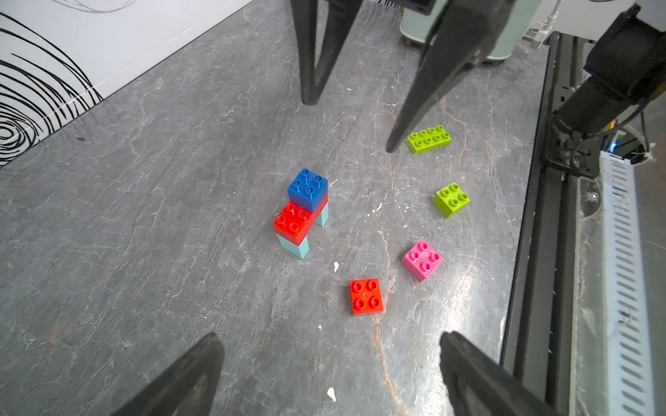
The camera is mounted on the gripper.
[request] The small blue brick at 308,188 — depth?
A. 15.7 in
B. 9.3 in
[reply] B.
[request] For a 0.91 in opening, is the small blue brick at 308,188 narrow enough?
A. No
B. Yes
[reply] A.
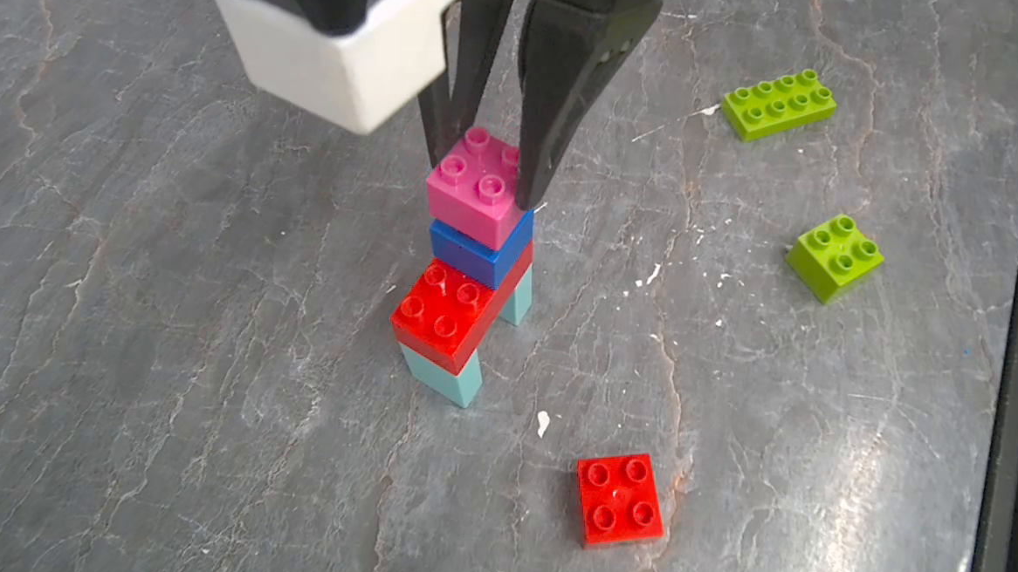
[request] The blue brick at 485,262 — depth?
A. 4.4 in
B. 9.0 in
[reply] B.
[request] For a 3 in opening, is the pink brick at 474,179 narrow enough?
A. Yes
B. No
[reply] A.
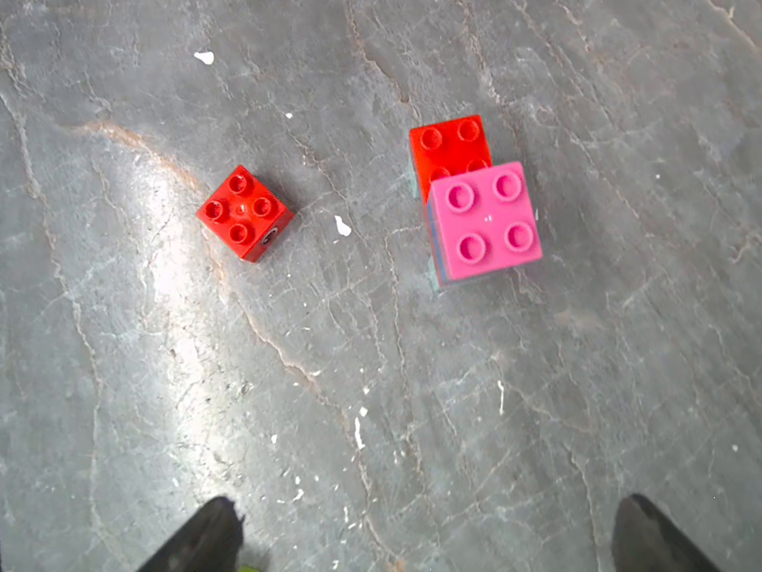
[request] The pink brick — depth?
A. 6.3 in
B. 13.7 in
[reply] A.
